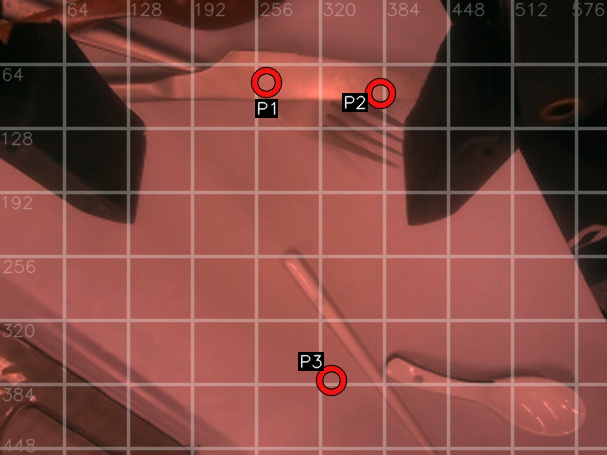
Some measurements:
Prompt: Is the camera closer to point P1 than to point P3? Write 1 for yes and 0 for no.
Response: 1

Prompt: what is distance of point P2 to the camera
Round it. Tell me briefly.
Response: It's about 17 cm away.

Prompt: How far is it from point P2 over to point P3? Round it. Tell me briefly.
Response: I get 17 cm.

